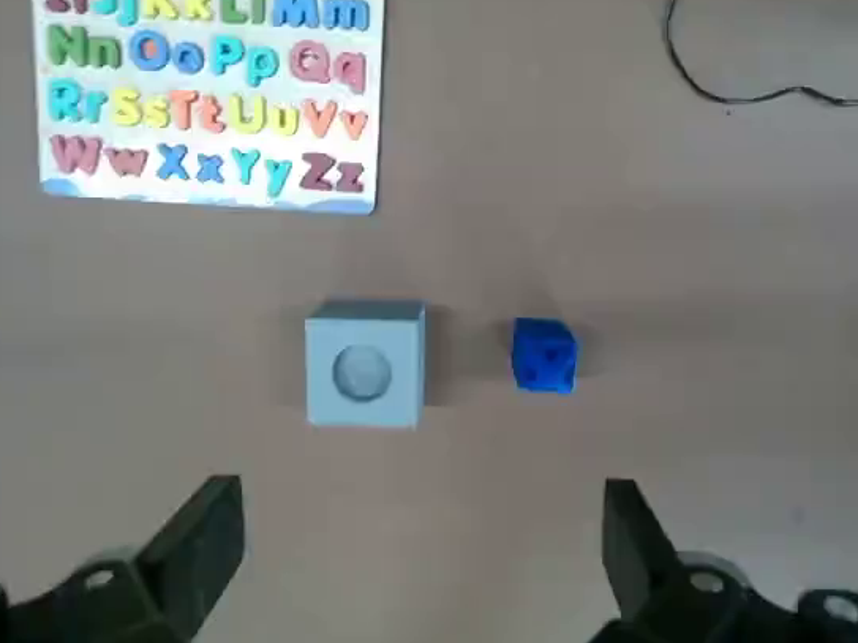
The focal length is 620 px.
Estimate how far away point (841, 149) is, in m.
0.535
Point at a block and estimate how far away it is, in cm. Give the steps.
Pixel: (364, 343)
Opposite edges: (365, 300), (365, 425)
Apparent size = 425 − 300 = 125 px
Actual size ≈ 10.7 cm
Depth = focal length × actual size / apparent size = 620 × 10.7 / 125 = 53.1 cm
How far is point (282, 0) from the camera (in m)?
0.515
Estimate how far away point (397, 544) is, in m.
0.611
